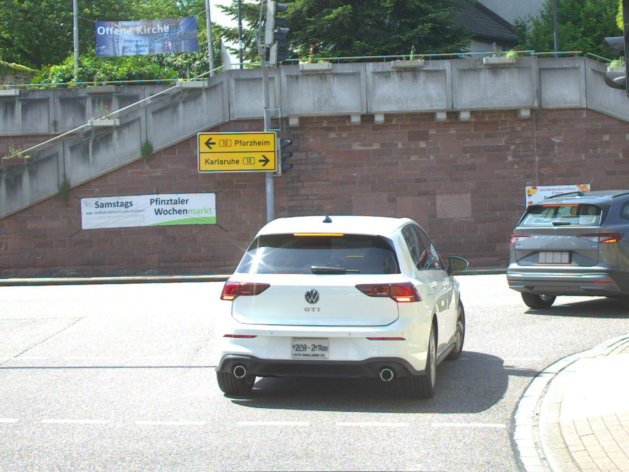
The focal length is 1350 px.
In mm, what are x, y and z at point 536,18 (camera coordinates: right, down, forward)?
(8164, -7969, 49535)

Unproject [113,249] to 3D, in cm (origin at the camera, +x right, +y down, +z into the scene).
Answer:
(-526, 34, 3519)

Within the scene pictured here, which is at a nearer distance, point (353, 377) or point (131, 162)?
point (353, 377)

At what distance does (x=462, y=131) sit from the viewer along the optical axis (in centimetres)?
3509

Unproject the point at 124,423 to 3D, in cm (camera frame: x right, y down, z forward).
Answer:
(-137, 135, 973)

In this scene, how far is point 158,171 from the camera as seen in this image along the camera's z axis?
35.0 meters

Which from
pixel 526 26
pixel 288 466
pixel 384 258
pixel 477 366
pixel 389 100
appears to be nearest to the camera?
pixel 288 466

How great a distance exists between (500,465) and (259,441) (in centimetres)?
176

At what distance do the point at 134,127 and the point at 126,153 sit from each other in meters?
0.71

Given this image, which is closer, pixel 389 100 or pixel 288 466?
pixel 288 466

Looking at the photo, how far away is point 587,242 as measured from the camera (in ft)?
56.7

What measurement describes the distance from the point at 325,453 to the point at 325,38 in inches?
1321

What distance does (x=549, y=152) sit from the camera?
3508 centimetres

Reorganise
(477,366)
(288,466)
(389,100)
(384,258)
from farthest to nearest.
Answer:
(389,100), (477,366), (384,258), (288,466)

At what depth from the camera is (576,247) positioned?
17.5m

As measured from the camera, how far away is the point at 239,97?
114 feet

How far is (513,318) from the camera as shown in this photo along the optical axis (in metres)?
17.7

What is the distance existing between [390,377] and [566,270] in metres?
7.77

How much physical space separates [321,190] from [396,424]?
25.5 meters

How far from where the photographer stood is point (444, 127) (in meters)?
35.1

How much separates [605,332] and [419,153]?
1946cm

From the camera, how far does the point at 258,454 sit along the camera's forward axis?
27.8 ft
